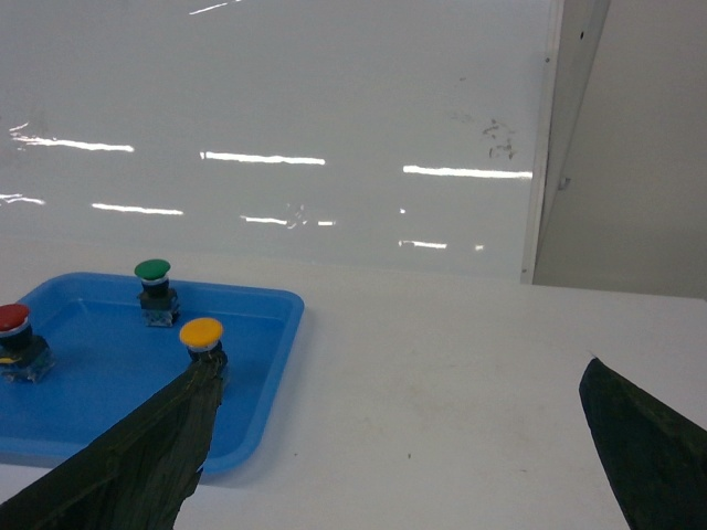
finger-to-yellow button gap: 34.3 cm
